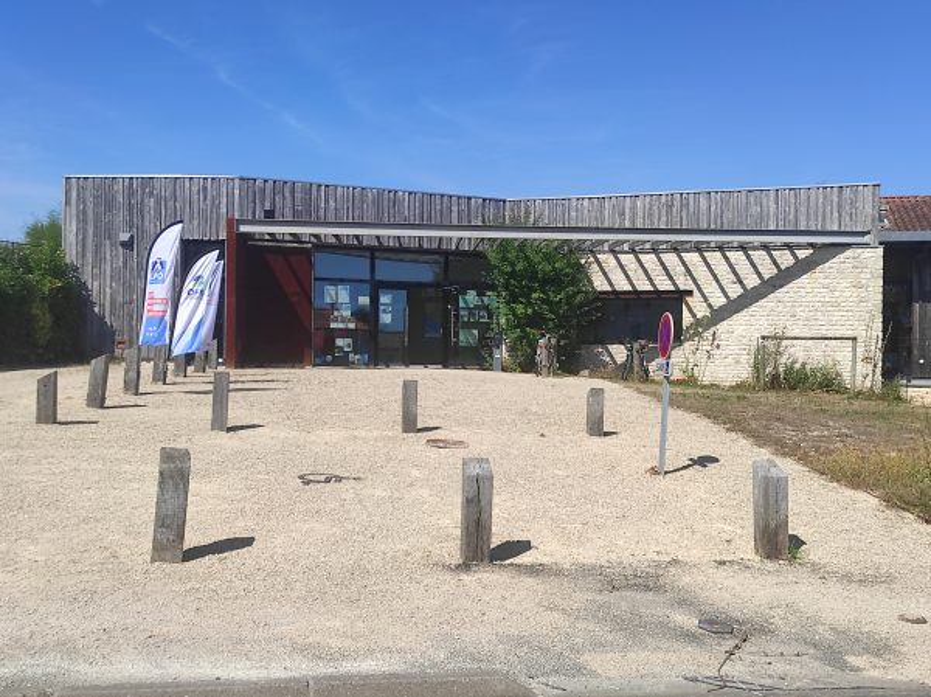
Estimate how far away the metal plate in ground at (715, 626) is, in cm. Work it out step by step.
Edge pixels: (697, 623), (733, 630)
Actual size: about 23.0 cm
Size in pixels = sqrt((733 - 697)^2 + (630 - 623)^2) = 37 px
Focal length: about 800 px
Depth = focal length * actual size / size in pixels = 800 * 23.0 / 37 = 497.3 cm
